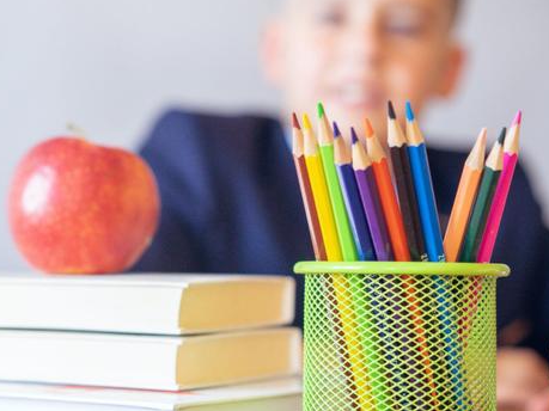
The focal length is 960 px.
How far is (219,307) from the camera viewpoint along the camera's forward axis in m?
0.54

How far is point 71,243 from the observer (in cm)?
59

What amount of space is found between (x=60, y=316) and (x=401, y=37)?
3.10ft

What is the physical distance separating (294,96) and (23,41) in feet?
1.27

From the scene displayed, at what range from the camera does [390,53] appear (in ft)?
4.45

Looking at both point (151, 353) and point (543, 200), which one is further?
point (543, 200)

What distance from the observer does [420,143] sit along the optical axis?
1.35 feet

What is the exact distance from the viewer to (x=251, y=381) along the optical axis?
57 cm

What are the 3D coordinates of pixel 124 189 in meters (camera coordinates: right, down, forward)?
(-0.09, -0.01, 0.60)

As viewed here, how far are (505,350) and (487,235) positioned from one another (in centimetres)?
80

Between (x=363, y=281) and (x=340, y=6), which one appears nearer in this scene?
(x=363, y=281)

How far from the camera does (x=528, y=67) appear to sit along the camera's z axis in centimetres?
145

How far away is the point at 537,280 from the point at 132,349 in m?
0.95

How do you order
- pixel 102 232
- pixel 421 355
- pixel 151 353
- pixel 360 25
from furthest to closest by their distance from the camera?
pixel 360 25 → pixel 102 232 → pixel 151 353 → pixel 421 355

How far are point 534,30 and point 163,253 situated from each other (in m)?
0.69

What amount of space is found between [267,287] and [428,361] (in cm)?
20

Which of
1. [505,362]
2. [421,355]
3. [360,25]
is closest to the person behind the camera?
[421,355]

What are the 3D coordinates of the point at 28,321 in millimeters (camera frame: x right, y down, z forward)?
(-135, 64, 518)

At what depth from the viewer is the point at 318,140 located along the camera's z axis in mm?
440

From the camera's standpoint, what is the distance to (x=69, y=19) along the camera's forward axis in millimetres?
1244

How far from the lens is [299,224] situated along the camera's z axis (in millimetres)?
1275

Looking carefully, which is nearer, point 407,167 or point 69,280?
point 407,167

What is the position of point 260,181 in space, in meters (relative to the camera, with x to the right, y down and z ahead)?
(-0.02, -0.03, 1.29)
